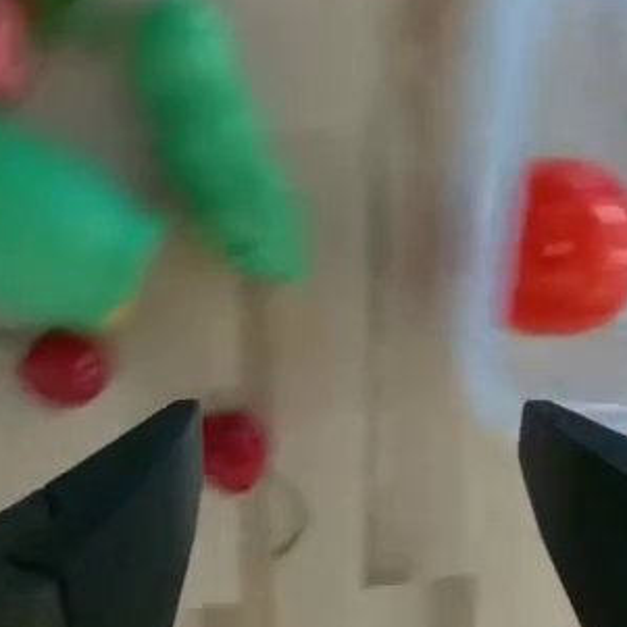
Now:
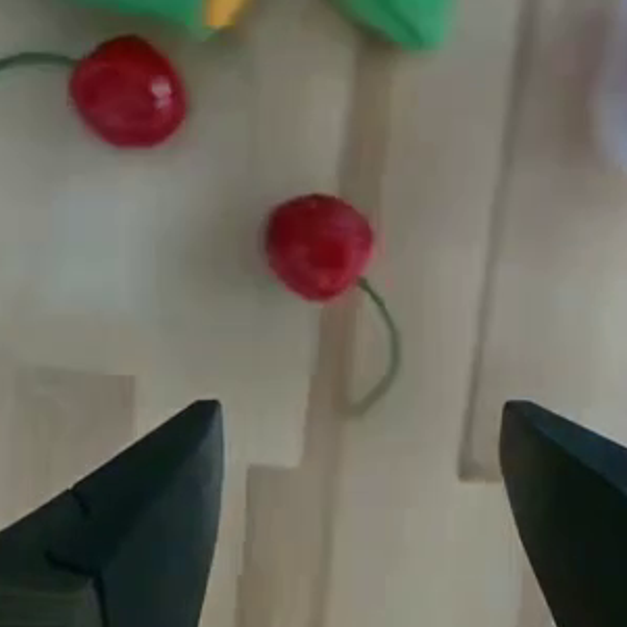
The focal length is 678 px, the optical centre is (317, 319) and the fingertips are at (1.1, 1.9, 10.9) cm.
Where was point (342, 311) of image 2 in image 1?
[257, 497]
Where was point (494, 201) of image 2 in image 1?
[366, 378]
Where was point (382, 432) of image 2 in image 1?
[301, 563]
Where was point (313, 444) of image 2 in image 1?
[249, 585]
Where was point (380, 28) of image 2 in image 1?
[254, 275]
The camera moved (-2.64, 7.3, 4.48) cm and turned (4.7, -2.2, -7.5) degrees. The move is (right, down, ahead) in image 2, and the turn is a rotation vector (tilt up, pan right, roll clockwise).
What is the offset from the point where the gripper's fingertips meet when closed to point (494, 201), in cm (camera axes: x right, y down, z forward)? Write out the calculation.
Same point in image 1: (366, 378)
Lens distortion: small
With the camera's turn undone = (366, 378) rotated by (-4.7, 2.2, 7.5) degrees = (381, 442)
Parallax in y = 442 - 201 = 241 px
Pixels from centre = 442 - 319 = 123 px
Depth = (focal length × move down - pixels from centre × move ahead) / parallax = (678 × 7.3 - 123 × 4.48) / 241 = (4949.4 - 551.04) / 241 = 4398.36 / 241 = 18.3 cm
Right of the camera = (x - centre x) × depth / focal length = (494 - 317) × 18.3 / 678 = 4.8 cm
Down from the camera = (y - centre y) × depth / focal length = (201 - 319) × 18.3 / 678 = -3.2 cm
Offset = (right, down, depth) - fingertips = (4.8, -3.2, 18.3) - (1.1, 1.9, 10.9) = (3.7, -5.1, 7.4) cm
Between the fingers? no
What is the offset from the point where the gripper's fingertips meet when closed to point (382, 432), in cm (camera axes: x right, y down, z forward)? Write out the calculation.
Same point in image 1: (301, 563)
Lens distortion: small
With the camera's turn undone = (301, 563) rotated by (-4.7, 2.2, 7.5) degrees = (290, 625)
Parallax in y = 625 - 432 = 193 px
Pixels from centre = 625 - 319 = 306 px
Depth = (focal length × move down - pixels from centre × move ahead) / parallax = (678 × 7.3 - 306 × 4.48) / 193 = (4949.4 - 1370.88) / 193 = 3578.52 / 193 = 18.5 cm
Right of the camera = (x - centre x) × depth / focal length = (382 - 317) × 18.5 / 678 = 1.8 cm
Down from the camera = (y - centre y) × depth / focal length = (432 - 319) × 18.5 / 678 = 3.1 cm
Offset = (right, down, depth) - fingertips = (1.8, 3.1, 18.5) - (1.1, 1.9, 10.9) = (0.7, 1.2, 7.6) cm
Between the fingers? no
